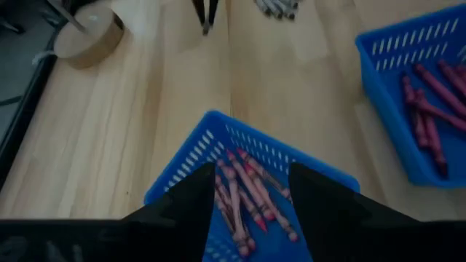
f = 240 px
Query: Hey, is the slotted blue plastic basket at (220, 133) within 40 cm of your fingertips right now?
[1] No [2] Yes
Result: 2
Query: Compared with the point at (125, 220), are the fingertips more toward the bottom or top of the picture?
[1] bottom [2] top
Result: 2
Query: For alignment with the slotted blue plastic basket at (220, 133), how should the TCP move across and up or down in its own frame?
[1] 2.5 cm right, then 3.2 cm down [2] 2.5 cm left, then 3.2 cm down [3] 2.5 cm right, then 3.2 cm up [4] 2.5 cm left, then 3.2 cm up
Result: 2
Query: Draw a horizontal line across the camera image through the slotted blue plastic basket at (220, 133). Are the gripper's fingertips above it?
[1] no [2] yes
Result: 1
